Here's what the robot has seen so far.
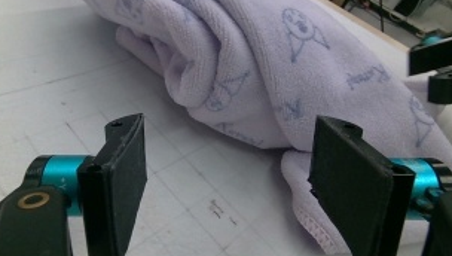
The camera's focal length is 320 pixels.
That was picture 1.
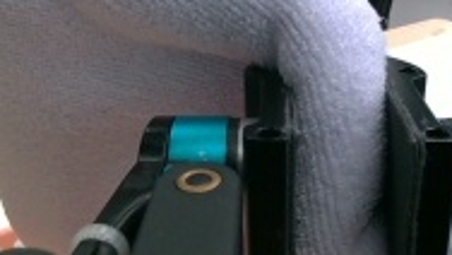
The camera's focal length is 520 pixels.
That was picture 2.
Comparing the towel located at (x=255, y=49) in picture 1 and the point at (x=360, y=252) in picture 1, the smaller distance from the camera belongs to the point at (x=360, y=252) in picture 1.
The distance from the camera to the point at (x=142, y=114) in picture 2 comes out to 10.2 cm.
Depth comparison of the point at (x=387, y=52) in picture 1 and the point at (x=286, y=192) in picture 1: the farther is the point at (x=387, y=52) in picture 1.
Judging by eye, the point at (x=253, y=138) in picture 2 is 7.6 cm from the camera.
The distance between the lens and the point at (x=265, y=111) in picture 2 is 8.0 cm.
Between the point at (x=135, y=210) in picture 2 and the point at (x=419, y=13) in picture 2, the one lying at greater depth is the point at (x=419, y=13) in picture 2.
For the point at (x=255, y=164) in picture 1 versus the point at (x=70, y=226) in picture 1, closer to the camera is the point at (x=70, y=226) in picture 1.
